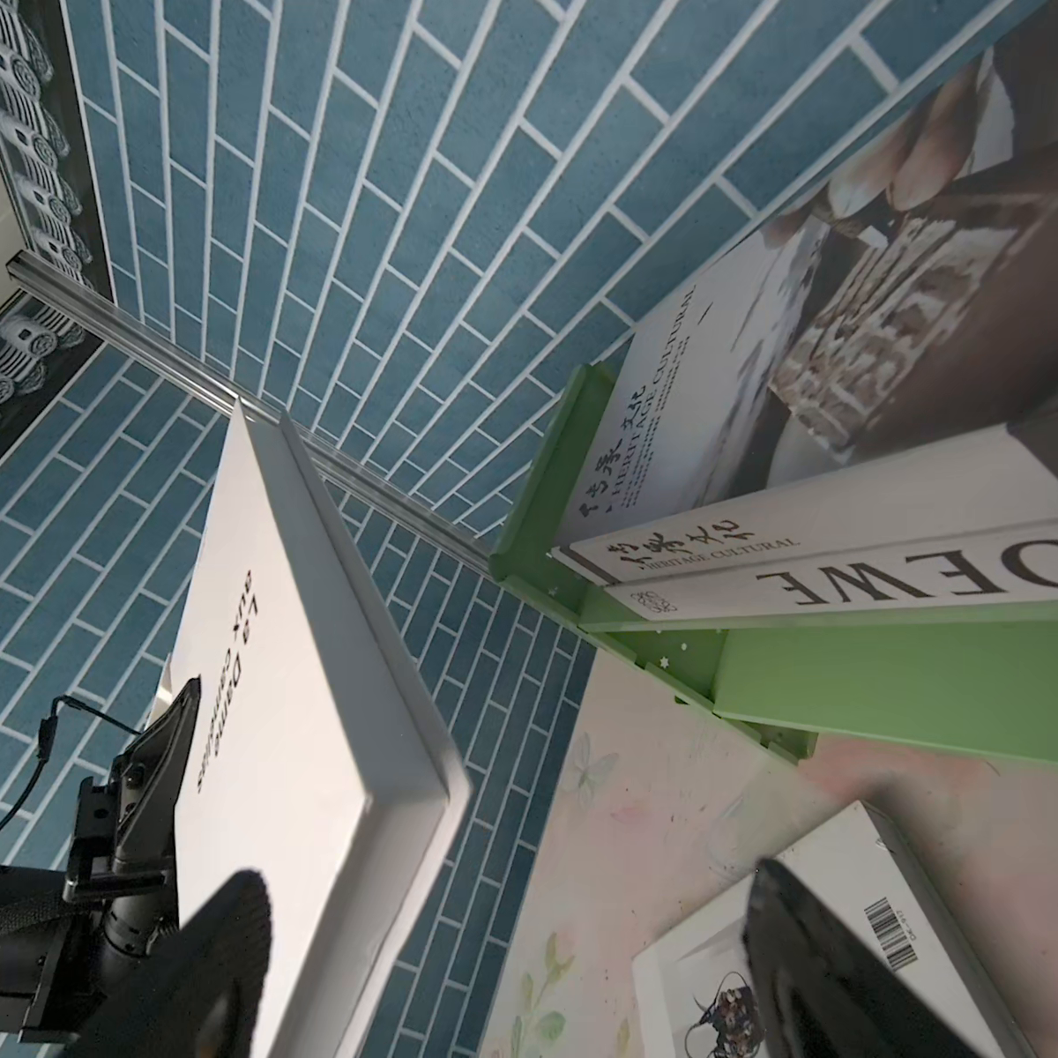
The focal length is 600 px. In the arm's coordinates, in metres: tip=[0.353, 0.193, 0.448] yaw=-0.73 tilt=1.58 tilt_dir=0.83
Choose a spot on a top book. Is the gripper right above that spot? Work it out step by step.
Top book: pixel (1003, 336)
Where the gripper would land: below the image
Error right in the image: about 0.137 m
Error up in the image: about 0.105 m
Image right, in the arm's axes = (cos(yaw), sin(yaw)) = (cos(-0.73), sin(-0.73)) = (0.745, -0.667)
Image up, in the arm's axes = (-sin(yaw), cos(yaw)) = (0.667, 0.745)
Move = error right * image right + error up * image up = 0.137 * (0.745, -0.667) + 0.105 * (0.667, 0.745) = (0.172, -0.013) m
New position = tip + move = (0.353, 0.193) + (0.172, -0.013) = (0.525, 0.180) m
Distance to move = sqrt(0.172^2 + (-0.013)^2) = 0.172 m
Lined up (within 0.02 m)? 0.172 >= 0.02, so no
